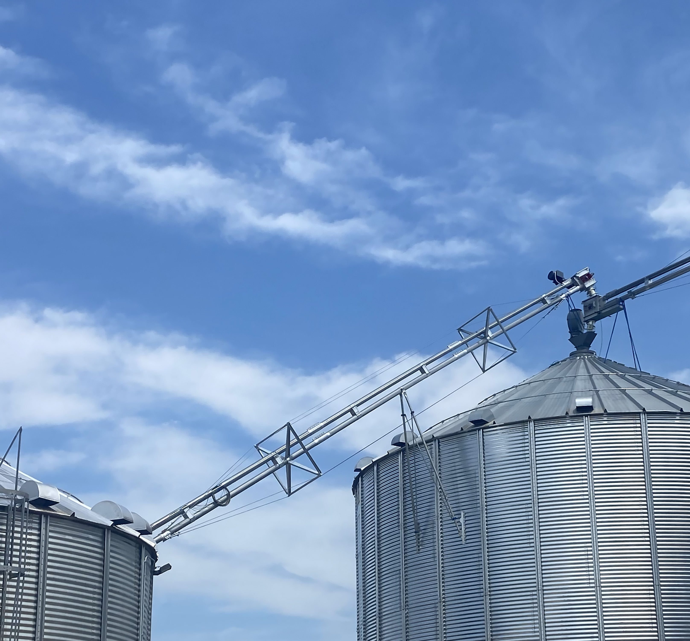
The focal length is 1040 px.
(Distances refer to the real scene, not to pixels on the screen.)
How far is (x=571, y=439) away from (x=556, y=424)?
30.4 inches

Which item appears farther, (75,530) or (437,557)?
(437,557)

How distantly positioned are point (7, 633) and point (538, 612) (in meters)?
17.5

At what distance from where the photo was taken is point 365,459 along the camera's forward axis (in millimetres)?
44219

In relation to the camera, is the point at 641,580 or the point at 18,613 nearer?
the point at 18,613

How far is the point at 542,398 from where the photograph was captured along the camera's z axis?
4134 cm

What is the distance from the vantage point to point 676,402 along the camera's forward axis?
39562 mm

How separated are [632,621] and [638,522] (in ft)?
11.0

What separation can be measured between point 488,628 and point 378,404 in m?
13.5

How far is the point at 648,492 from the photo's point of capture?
3662 cm

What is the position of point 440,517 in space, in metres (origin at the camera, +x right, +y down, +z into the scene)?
(3.62, 7.41, 39.28)

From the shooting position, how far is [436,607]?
38.0m

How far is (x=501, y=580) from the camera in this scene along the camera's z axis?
36.8m

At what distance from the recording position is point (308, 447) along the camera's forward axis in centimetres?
4681

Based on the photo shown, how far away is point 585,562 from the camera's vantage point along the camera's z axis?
118 feet

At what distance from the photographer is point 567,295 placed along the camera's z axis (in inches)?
2032

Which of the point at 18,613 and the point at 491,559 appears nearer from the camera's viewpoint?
the point at 18,613

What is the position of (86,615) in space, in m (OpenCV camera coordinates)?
(-7.93, 9.02, 31.88)

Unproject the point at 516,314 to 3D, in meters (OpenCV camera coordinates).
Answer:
(8.58, -0.32, 52.16)

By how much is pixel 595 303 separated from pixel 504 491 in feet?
45.9

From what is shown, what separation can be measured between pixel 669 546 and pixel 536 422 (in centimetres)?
636
